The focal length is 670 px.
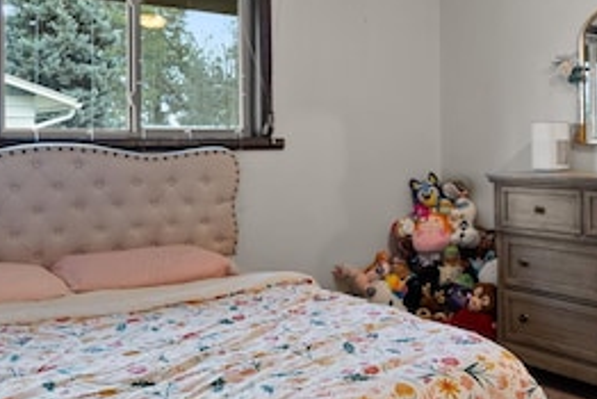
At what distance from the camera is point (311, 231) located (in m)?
4.02

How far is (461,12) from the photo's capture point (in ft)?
13.8

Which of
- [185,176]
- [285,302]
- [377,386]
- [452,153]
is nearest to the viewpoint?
[377,386]

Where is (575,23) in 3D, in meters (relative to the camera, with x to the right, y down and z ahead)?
(1.53, -0.97, 3.44)

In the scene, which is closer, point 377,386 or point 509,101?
point 377,386

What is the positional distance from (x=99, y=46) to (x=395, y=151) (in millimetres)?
1806

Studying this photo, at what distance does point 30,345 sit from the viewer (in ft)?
7.63

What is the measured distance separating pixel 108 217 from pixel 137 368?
1492mm

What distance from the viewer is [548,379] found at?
131 inches

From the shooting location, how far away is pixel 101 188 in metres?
3.36

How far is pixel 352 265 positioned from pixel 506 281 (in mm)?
1064

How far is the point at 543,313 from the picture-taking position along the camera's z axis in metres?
3.19

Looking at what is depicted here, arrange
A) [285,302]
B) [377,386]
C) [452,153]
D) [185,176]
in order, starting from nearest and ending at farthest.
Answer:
1. [377,386]
2. [285,302]
3. [185,176]
4. [452,153]

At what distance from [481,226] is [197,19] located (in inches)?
82.7

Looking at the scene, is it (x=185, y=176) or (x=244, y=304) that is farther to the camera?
(x=185, y=176)

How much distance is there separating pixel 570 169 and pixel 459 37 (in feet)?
4.13

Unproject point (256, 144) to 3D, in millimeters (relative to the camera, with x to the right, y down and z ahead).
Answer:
(-205, -310, 3807)

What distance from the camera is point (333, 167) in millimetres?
4072

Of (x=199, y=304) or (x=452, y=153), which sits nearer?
(x=199, y=304)

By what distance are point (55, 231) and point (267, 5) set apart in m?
1.60

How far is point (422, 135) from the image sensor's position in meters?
4.38

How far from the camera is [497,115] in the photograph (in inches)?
157

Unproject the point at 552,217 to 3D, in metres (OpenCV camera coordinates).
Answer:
(1.24, 0.09, 3.11)
